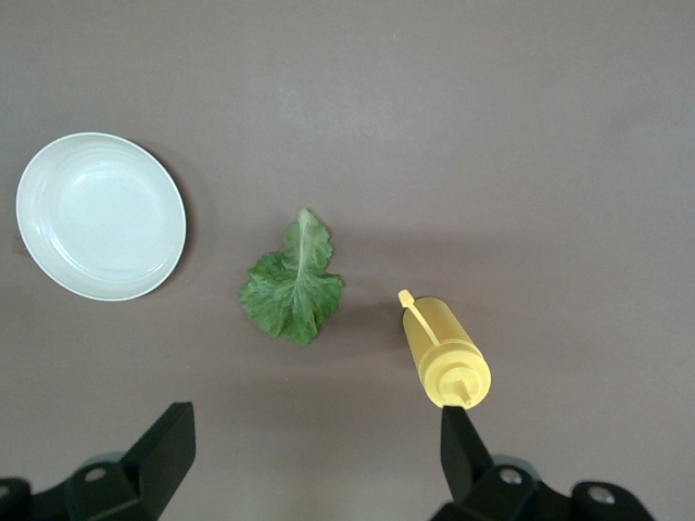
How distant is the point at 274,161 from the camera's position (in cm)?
49.6

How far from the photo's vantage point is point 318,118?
19.11 inches

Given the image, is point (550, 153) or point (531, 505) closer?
point (531, 505)

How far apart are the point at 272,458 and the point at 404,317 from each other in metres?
0.277

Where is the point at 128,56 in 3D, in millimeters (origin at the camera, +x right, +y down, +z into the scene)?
(-252, -233, 473)

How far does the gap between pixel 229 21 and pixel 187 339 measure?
1.267ft

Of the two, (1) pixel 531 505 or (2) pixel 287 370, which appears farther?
(2) pixel 287 370

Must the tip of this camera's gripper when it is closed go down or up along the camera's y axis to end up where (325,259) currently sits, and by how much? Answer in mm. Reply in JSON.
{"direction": "up", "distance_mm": 62}

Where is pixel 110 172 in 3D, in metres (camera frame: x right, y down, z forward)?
(-0.285, -0.107, 0.495)

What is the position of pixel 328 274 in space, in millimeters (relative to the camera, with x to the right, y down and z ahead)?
(-27, 15, 520)

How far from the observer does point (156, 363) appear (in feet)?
1.814

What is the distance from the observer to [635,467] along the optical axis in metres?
0.583

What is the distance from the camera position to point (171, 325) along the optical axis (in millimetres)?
542

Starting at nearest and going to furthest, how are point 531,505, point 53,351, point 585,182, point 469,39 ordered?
point 531,505 < point 469,39 < point 585,182 < point 53,351

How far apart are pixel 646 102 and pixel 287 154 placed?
42.0 centimetres

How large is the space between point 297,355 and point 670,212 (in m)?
0.496

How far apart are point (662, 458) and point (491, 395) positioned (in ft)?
0.870

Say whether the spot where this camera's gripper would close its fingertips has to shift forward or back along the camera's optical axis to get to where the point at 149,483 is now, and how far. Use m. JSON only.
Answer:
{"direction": "back", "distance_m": 0.047}

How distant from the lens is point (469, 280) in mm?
526

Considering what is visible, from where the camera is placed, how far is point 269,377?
557mm

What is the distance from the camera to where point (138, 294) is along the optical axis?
510 millimetres

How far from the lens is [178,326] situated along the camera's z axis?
54.2 cm

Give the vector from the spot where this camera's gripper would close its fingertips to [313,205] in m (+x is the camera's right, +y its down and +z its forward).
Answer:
(-0.034, -0.128, 0.344)

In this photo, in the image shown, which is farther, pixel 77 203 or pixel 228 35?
pixel 77 203

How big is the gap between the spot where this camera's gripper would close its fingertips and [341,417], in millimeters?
432

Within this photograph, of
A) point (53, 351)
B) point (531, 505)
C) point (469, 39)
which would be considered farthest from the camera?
point (53, 351)

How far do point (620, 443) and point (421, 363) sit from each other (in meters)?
0.387
